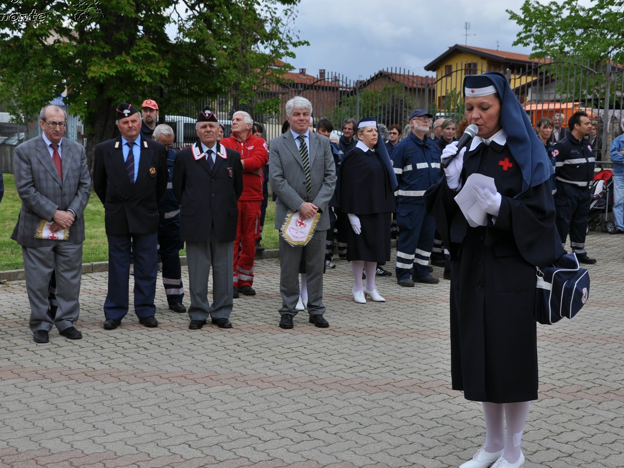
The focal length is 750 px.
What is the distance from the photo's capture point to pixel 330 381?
20.0 feet

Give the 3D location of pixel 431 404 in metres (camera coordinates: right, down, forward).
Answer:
(0.88, 1.26, 5.57)

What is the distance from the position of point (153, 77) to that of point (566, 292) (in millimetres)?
21104

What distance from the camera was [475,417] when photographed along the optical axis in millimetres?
5311

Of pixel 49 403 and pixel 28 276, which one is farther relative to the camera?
pixel 28 276

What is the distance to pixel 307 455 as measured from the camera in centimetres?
454

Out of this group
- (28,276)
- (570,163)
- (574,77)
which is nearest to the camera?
(28,276)

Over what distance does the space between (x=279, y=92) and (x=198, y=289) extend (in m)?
14.7

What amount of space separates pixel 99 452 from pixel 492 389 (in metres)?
2.39

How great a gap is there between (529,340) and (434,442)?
43.2 inches

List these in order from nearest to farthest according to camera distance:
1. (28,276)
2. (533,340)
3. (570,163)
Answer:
(533,340) < (28,276) < (570,163)

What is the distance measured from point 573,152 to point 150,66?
14.9 m

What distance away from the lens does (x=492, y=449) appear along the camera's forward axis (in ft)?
14.6

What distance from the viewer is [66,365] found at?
6.49 m

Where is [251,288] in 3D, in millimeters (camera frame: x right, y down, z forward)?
(-798, 729, 9903)

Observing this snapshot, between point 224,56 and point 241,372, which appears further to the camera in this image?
point 224,56

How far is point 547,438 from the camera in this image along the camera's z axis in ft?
16.2

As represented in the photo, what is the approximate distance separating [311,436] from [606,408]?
89.0 inches

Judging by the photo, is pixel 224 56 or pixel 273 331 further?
pixel 224 56

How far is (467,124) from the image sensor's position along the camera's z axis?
4.69 m

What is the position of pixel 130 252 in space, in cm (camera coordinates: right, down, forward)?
(-203, 21, 834)

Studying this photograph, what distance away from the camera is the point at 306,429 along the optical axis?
196 inches

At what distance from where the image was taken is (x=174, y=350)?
277 inches
